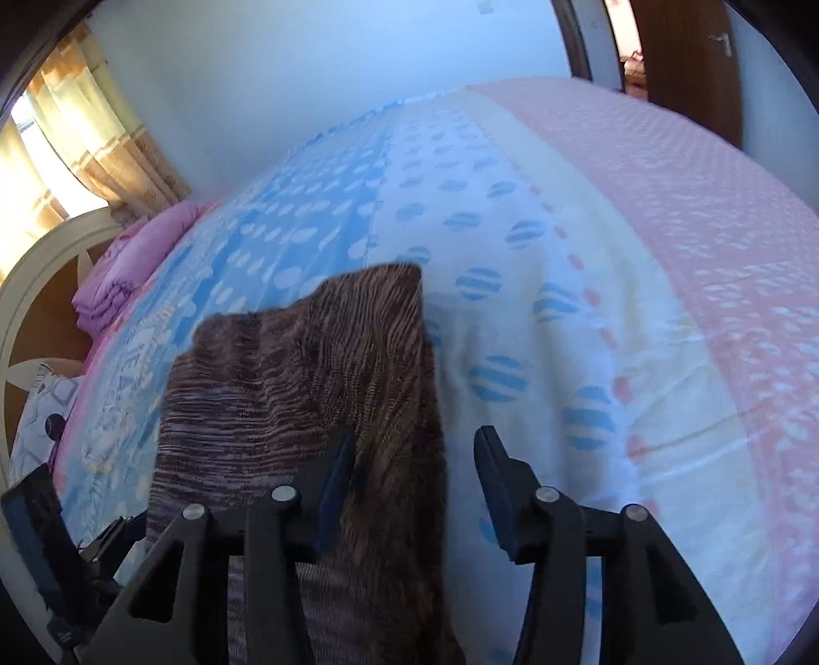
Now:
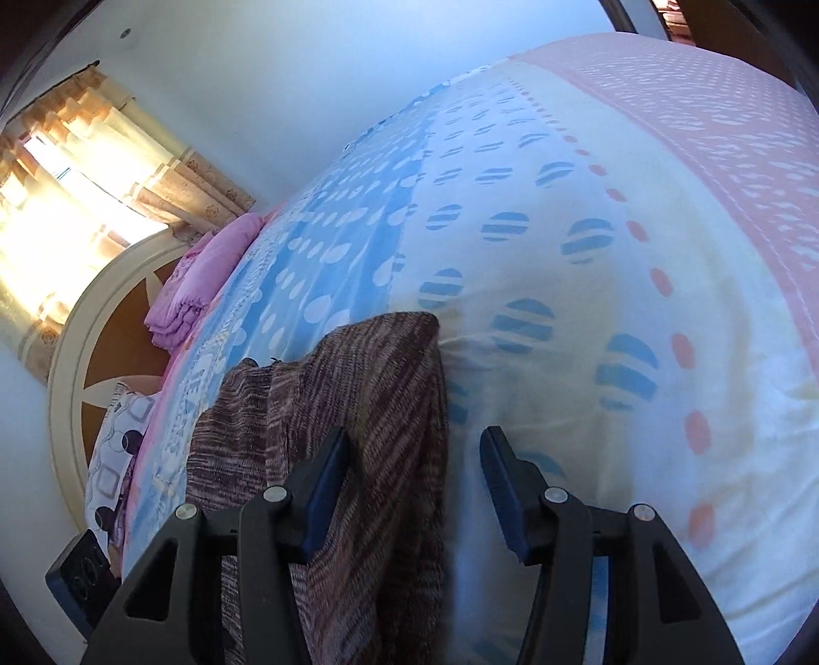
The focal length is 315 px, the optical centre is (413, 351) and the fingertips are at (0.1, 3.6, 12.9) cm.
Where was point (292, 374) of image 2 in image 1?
[289, 313]
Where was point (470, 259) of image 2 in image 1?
[435, 240]
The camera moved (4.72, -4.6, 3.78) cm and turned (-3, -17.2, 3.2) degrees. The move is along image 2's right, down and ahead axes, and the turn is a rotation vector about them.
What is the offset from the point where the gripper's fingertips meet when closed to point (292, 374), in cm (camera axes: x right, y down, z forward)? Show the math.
In image 1: (289, 313)
Lens distortion: small
With the camera's turn undone = (289, 313) rotated by (3, 17.2, -3.2) degrees = (387, 303)
Parallax in x = 387 - 292 = 95 px
Pixels from centre = 387 - 413 = -26 px
Depth = (focal length * move right - pixels from centre * move ahead) / parallax = (315 * 4.72 - (-26) * 3.78) / 95 = (1486.8 - (-98.28)) / 95 = 1585.08 / 95 = 16.7 cm
Right of the camera ≈ -6.7 cm
Down from the camera ≈ 1.3 cm
From the fingertips = (right, down, depth) - fingertips = (-6.7, 1.3, 16.7) - (0.1, 3.6, 12.9) = (-6.8, -2.3, 3.8) cm
Between the fingers? no
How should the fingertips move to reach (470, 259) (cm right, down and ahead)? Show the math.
In image 1: (435, 240)
Lens distortion: small
With the camera's turn undone = (435, 240) rotated by (3, 17.2, -3.2) degrees = (529, 209)
Parallax in x = 529 - 470 = 59 px
Pixels from centre = 529 - 413 = 116 px
Depth = (focal length * move right - pixels from centre * move ahead) / parallax = (315 * 4.72 - 116 * 3.78) / 59 = (1486.8 - 438.48) / 59 = 1048.32 / 59 = 17.8 cm
Right of the camera ≈ 3.4 cm
Down from the camera ≈ -5.5 cm
From the fingertips = (right, down, depth) - fingertips = (3.4, -5.5, 17.8) - (0.1, 3.6, 12.9) = (3.3, -9.1, 4.9) cm
Between the fingers? no
